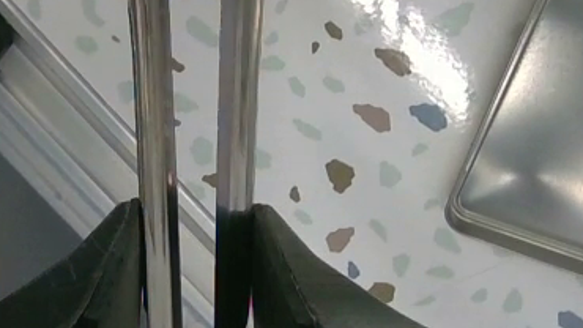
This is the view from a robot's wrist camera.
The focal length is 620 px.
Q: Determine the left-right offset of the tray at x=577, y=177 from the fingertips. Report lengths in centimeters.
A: 17.3 centimetres right
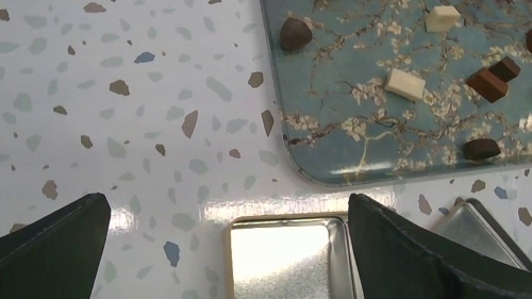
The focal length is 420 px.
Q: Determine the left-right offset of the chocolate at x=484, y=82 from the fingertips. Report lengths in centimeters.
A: 25.6 centimetres right
